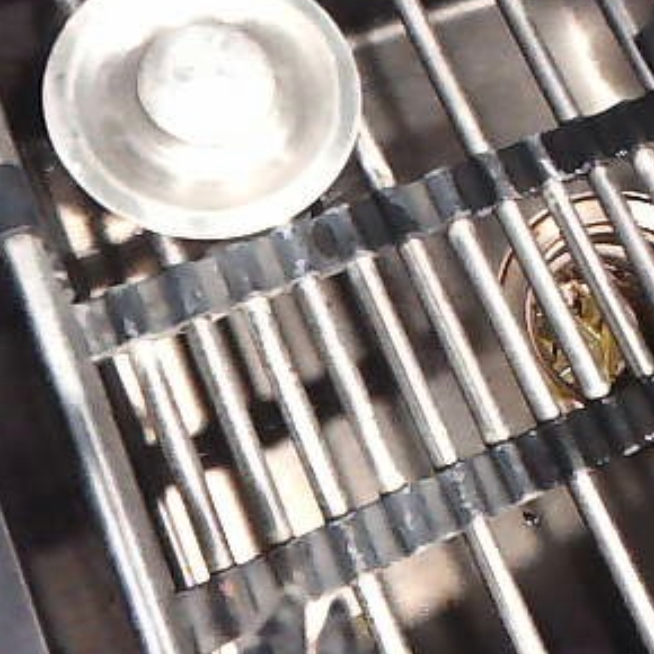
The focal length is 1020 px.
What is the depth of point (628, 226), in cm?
30.7
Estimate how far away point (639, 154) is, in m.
0.315
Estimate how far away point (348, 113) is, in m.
0.291
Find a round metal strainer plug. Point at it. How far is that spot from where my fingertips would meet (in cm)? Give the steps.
Where the fingertips would meet: at (311, 636), depth ≈ 9.5 cm
Round metal strainer plug: at (199, 86), depth ≈ 28.0 cm
Ahead = object depth − fingertip depth = 28.0 − 9.5 = 18.5 cm
Right of the fingertips ≈ -4.9 cm
Down from the fingertips ≈ -7.6 cm
Distance = √(ahead² + right² + down²) = √(18.5² + (-4.9)² + (-7.6)²) = 20.6 cm
